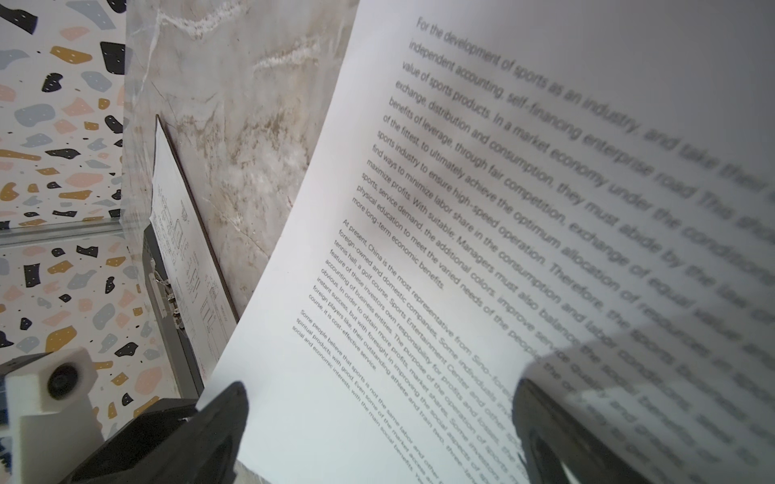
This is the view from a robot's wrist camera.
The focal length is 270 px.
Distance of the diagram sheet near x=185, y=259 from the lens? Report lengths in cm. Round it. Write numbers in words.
thirty-five centimetres
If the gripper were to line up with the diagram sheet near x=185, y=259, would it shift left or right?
left
